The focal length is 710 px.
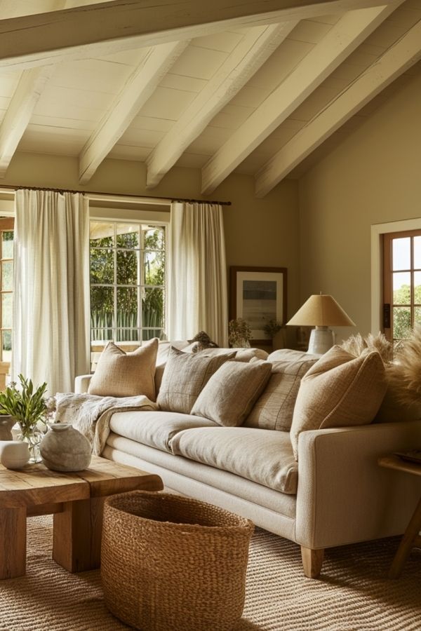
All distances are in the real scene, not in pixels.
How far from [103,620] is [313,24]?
459 centimetres

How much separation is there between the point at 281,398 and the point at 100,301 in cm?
350

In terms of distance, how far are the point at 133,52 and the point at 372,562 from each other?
157 inches

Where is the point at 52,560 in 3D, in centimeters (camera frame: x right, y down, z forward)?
(-68, 105, 303)

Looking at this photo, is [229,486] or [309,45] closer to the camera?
[229,486]

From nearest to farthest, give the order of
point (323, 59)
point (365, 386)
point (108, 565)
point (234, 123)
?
point (108, 565)
point (365, 386)
point (323, 59)
point (234, 123)

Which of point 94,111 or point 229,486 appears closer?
point 229,486

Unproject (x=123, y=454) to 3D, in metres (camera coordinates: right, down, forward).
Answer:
(-0.55, 0.88, 4.50)

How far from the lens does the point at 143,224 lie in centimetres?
721

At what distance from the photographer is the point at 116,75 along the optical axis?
5.60m

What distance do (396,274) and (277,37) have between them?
8.32ft

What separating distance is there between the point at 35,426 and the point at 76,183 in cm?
404

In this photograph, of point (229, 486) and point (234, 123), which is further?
point (234, 123)

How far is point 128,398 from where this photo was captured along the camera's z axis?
4.95 metres

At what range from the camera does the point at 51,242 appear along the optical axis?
6.52m

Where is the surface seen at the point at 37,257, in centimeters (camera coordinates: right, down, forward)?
(-157, -53, 645)

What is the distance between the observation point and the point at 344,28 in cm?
535

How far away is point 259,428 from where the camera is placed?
3914 mm

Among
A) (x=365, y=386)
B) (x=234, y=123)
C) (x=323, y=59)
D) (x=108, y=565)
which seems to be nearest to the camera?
(x=108, y=565)

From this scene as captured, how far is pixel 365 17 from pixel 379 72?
0.88 meters

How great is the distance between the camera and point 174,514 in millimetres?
2762

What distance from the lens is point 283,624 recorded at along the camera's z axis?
7.95ft

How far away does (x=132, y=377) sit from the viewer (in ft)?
17.0
